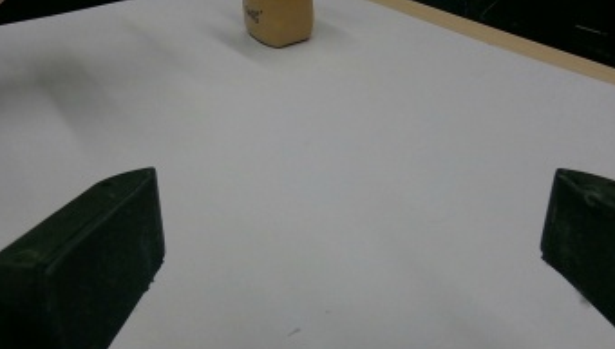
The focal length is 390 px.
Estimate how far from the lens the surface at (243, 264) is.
22.1 centimetres from the camera.
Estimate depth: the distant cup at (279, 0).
39.5 centimetres.
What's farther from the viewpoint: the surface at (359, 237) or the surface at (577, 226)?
The surface at (359, 237), it's more distant.
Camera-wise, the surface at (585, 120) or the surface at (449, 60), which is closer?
The surface at (585, 120) sits closer.
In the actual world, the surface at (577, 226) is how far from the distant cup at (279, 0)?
Straight line: 37.8 centimetres.
